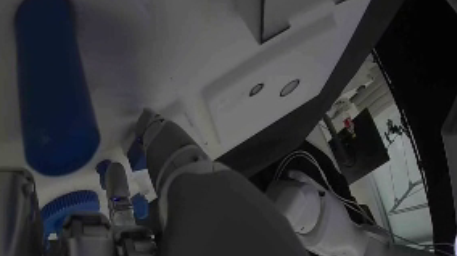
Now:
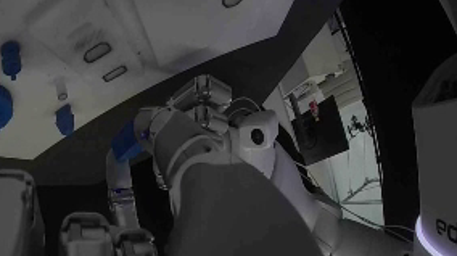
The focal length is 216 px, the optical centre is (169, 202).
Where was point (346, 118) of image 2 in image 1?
[382, 124]
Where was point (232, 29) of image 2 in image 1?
[284, 107]
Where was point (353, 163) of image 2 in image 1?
[395, 170]
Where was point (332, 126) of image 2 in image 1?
[369, 138]
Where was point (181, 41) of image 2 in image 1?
[242, 129]
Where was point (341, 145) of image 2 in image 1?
[381, 156]
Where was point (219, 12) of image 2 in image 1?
[276, 101]
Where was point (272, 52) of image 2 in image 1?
[314, 105]
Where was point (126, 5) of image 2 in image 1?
[201, 116]
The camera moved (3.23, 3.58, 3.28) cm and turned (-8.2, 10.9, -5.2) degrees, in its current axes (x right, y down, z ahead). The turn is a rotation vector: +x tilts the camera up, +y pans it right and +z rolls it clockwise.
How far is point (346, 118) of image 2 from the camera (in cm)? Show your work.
Same point in image 1: (382, 124)
Lens distortion: too large to triangulate
Estimated depth: about 269.0 cm
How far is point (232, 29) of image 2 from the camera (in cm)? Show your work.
Same point in image 1: (284, 107)
Lens distortion: too large to triangulate
Estimated depth: about 19.3 cm
